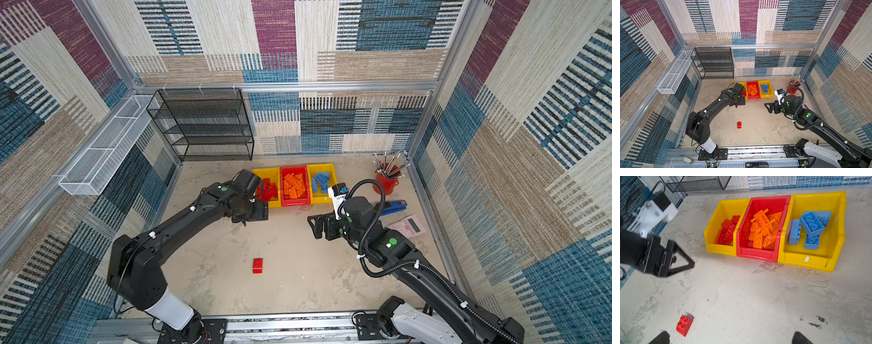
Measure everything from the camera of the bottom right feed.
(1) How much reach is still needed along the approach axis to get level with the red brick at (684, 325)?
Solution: 0.194 metres
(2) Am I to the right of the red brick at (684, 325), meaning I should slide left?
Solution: yes
